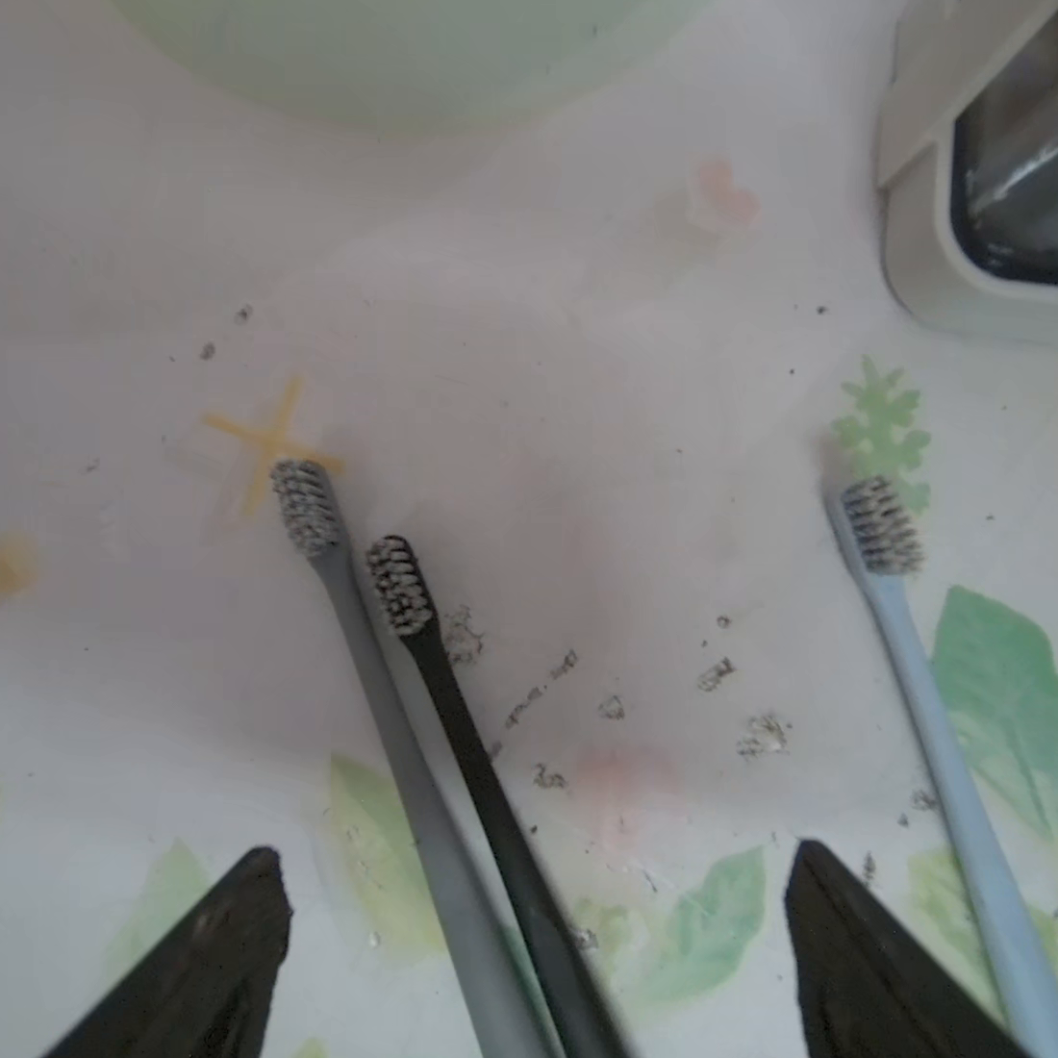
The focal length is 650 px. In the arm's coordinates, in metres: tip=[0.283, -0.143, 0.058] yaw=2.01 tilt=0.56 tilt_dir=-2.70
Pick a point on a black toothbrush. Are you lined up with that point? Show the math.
Black toothbrush: pixel (467, 733)
Where the gripper would land: (543, 785)
Gap right in the picture ≈ -0.016 m
Gap up in the picture ≈ 0.011 m
Picture right, in the arm's axes = (cos(yaw), sin(yaw)) = (cos(2.01), sin(2.01)) = (-0.425, 0.905)
Picture up, in the arm's axes = (-sin(yaw), cos(yaw)) = (-0.905, -0.425)
Move = gap right × picture right + gap up × picture up = -0.016 × (-0.425, 0.905) + 0.011 × (-0.905, -0.425) = (-0.003, -0.019) m
New position = tip + move = (0.283, -0.143) + (-0.003, -0.019) = (0.280, -0.162) m
Length of the move = √((-0.003)² + (-0.019)²) = 0.019 m
Lined up (within 0.02 m)? 0.019 < 0.02, so yes
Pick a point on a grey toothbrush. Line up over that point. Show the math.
Grey toothbrush: pixel (400, 743)
Where the gripper would land: (543, 785)
Gap right in the picture ≈ -0.031 m
Gap up in the picture ≈ 0.009 m
Picture right, in the arm's axes = (cos(yaw), sin(yaw)) = (cos(2.01), sin(2.01)) = (-0.425, 0.905)
Picture up, in the arm's axes = (-sin(yaw), cos(yaw)) = (-0.905, -0.425)
Move = gap right × picture right + gap up × picture up = -0.031 × (-0.425, 0.905) + 0.009 × (-0.905, -0.425) = (0.005, -0.032) m
New position = tip + move = (0.283, -0.143) + (0.005, -0.032) = (0.288, -0.175) m
Length of the move = √(0.005² + (-0.032)²) = 0.032 m
Lined up before moving (within 0.02 m)? 0.032 ≥ 0.02, so no
